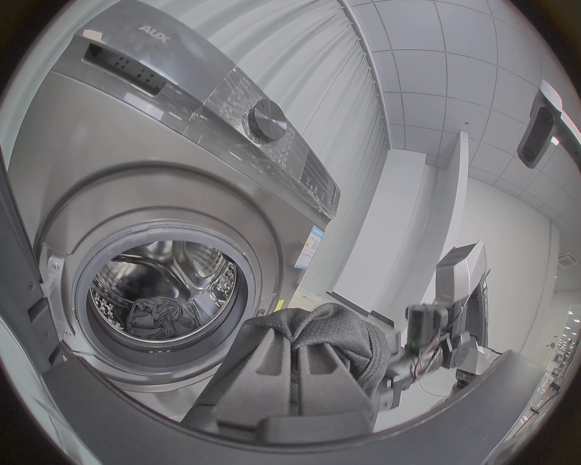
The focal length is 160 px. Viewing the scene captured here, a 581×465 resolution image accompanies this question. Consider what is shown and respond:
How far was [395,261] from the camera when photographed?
6.985ft

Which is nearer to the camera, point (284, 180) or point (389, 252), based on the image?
point (284, 180)

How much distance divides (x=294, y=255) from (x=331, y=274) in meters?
1.896

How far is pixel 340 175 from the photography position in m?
1.421

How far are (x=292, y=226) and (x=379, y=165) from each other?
2648 millimetres

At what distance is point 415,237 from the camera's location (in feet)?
6.876

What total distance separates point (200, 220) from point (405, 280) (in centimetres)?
274.2

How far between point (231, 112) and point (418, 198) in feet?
10.018

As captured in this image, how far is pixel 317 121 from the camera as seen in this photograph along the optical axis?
97.7cm

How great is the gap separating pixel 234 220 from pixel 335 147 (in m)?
1.307

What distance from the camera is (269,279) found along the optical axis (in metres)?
0.334

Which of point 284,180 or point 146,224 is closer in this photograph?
point 146,224

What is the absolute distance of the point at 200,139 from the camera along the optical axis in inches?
5.76

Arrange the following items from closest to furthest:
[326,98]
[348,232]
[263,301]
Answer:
[263,301] → [326,98] → [348,232]

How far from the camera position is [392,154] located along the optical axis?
2427mm

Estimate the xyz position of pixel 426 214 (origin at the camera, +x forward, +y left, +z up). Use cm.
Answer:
(208.2, -224.5, 30.2)

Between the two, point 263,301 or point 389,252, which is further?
point 389,252

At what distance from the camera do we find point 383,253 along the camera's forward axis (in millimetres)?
2181

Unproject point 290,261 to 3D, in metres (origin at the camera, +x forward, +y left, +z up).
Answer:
(0.354, -0.001, -0.065)

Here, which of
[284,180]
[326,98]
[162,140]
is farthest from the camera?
[326,98]

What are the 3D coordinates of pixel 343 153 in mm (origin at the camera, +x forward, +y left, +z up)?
(1344, -500, 743)

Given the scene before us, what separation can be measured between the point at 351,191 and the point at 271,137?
1.724 metres

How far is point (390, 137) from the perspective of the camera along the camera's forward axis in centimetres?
226.0
